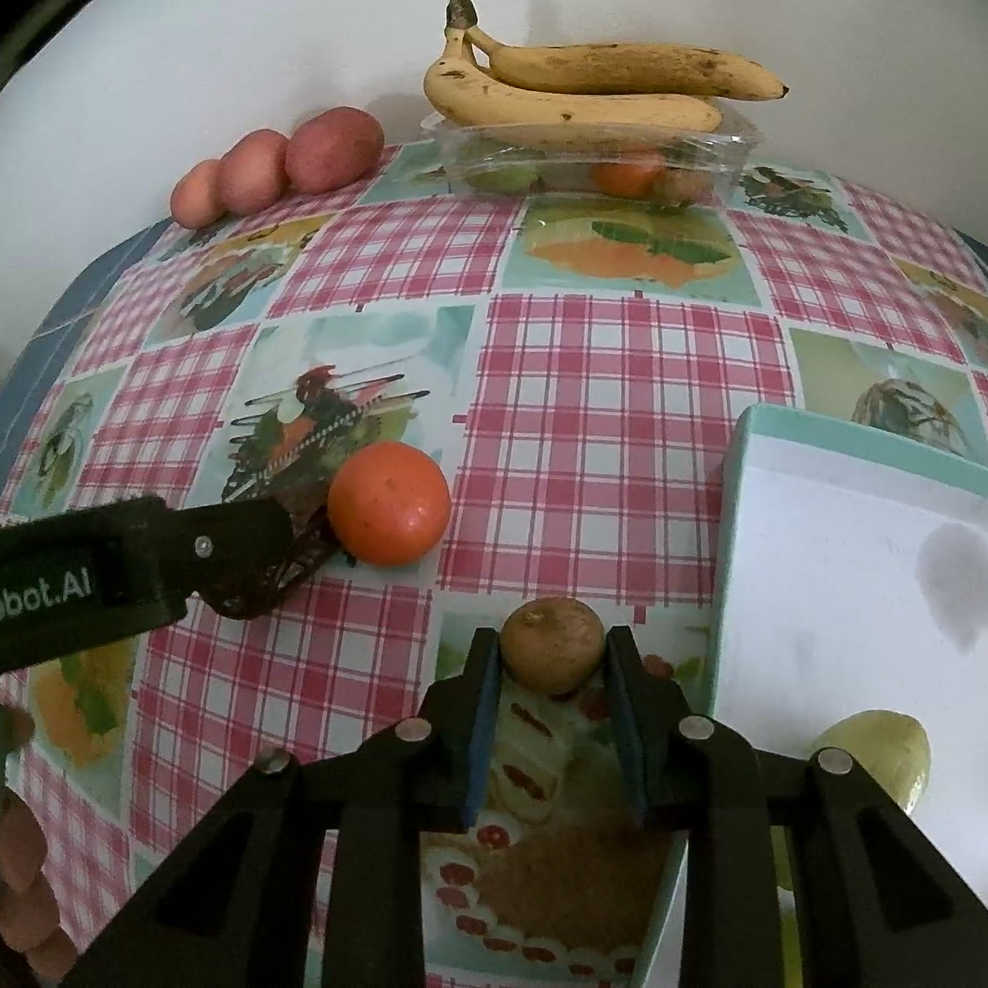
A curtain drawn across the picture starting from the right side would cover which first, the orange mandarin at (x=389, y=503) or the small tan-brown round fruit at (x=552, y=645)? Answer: the small tan-brown round fruit
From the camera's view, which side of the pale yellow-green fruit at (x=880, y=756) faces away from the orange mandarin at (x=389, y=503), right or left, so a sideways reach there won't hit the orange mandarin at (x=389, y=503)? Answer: right
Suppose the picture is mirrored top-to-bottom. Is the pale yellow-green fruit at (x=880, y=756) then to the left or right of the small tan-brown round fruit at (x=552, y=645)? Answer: right
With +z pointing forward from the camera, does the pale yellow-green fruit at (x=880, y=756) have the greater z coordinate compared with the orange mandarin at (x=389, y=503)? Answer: no
